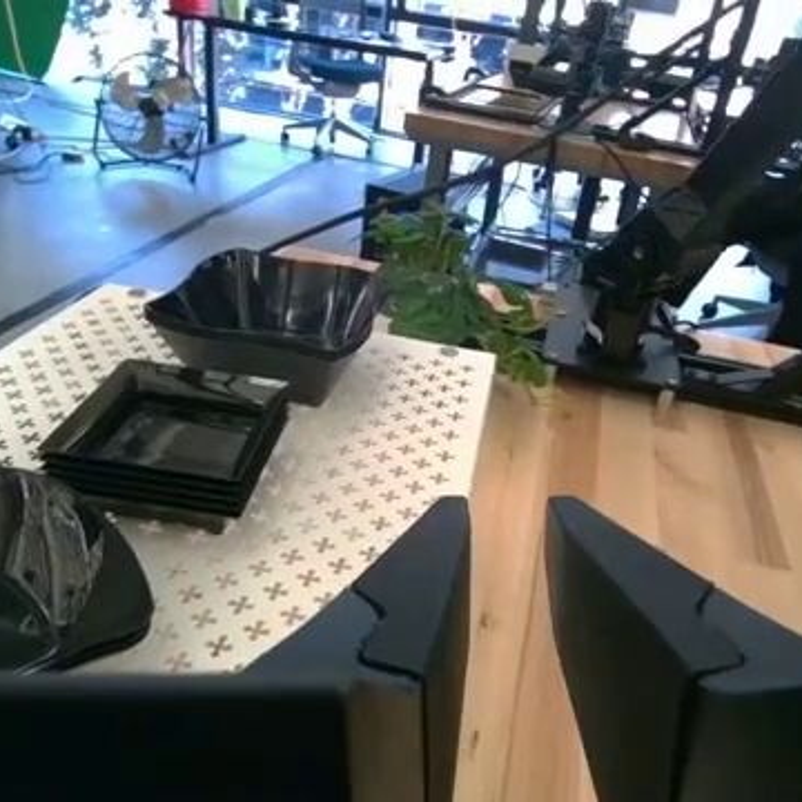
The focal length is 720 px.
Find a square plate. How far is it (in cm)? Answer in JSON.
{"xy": [170, 422], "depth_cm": 25.7}
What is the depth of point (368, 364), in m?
0.36
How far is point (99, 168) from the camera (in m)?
3.84
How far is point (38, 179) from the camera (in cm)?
356.7
